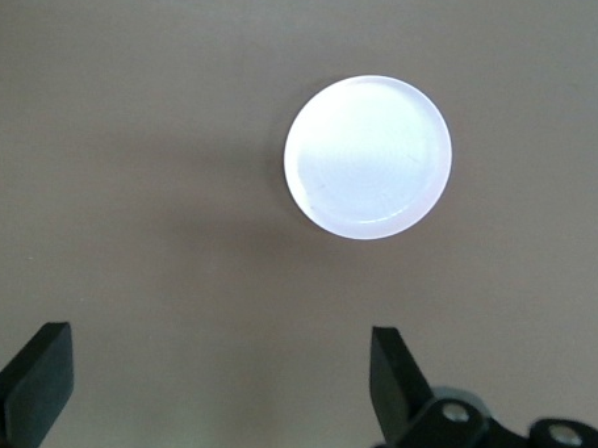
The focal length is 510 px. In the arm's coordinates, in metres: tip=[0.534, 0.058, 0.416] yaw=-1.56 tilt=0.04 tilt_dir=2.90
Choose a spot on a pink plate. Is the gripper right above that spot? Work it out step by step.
Pink plate: at (369, 159)
Going straight down, the gripper lands at: (250, 147)
Error right in the picture ≈ 0.136 m
Error up in the picture ≈ -0.014 m
Picture right, in the arm's axes = (cos(yaw), sin(yaw)) = (cos(-1.56), sin(-1.56)) = (0.011, -1.000)
Picture up, in the arm's axes = (-sin(yaw), cos(yaw)) = (1.000, 0.011)
Move = error right × picture right + error up × picture up = 0.136 × (0.011, -1.000) + (-0.014) × (1.000, 0.011) = (-0.013, -0.136) m
New position = tip + move = (0.534, 0.058) + (-0.013, -0.136) = (0.521, -0.078) m
Distance to move = √((-0.013)² + (-0.136)²) = 0.137 m
Lined up (within 0.02 m)? 0.137 ≥ 0.02, so no
